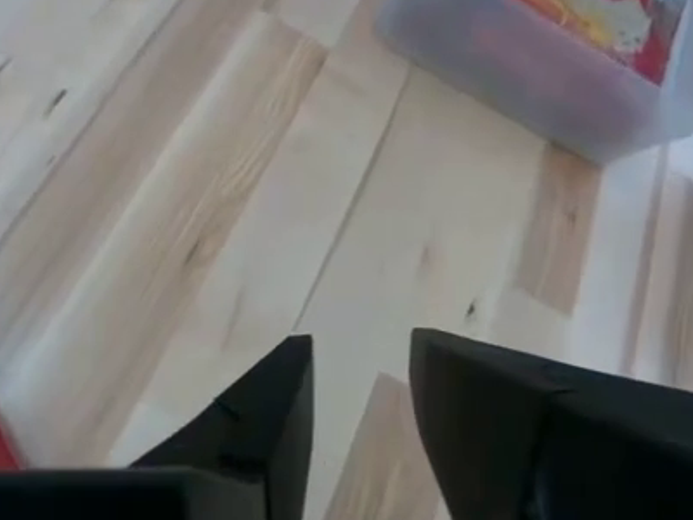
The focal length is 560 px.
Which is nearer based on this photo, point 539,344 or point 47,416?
point 47,416

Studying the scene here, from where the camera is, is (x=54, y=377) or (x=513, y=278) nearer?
(x=54, y=377)

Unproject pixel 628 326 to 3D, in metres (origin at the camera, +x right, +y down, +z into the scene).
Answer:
(0.154, 0.037, 0.319)

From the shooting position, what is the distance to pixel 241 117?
10.85 inches

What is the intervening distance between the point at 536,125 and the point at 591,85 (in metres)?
0.043

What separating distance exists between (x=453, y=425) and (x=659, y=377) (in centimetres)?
28.2

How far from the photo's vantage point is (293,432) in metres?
0.073

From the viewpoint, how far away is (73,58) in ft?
0.829

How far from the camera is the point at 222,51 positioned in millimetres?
284

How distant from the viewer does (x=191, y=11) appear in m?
0.285

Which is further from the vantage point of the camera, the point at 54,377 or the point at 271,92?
the point at 271,92

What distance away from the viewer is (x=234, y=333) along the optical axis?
239mm

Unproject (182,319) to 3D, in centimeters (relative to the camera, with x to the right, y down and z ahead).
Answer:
(-6.9, 2.5, 23.3)

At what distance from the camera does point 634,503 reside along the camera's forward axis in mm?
44

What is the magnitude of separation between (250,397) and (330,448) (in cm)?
17.5

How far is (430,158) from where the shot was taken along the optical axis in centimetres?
30.8

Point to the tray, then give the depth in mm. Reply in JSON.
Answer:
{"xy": [581, 63], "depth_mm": 287}

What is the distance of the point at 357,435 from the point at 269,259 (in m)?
0.088
